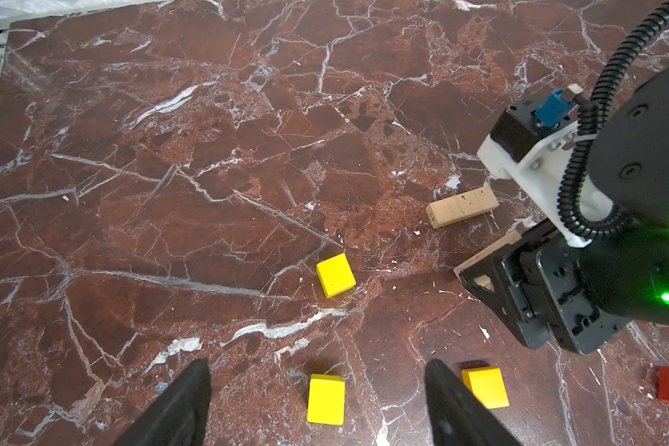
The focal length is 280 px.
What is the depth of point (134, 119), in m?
0.36
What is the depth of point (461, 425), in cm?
7.1
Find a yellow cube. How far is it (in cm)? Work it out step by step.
Position in the image: (326, 400)
Edge pixels: (308, 398), (344, 401)
Apparent size = sqrt((344 - 308)^2 + (401 - 398)^2) = 36 px
Actual size: about 3.1 cm
Depth = focal length * actual size / apparent size = 280 * 3.1 / 36 = 24.1 cm
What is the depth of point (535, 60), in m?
0.41
